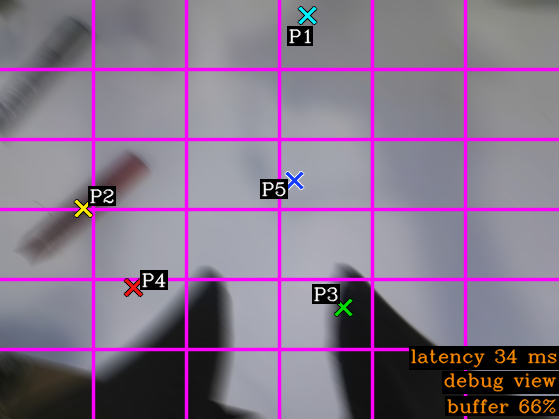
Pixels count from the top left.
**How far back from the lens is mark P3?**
roughly 10.5 cm

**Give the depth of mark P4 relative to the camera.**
roughly 36.7 cm

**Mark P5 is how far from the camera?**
roughly 34.0 cm

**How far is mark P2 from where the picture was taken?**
roughly 35.2 cm

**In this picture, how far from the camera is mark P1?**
roughly 32.6 cm

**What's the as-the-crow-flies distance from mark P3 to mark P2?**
roughly 30.4 cm

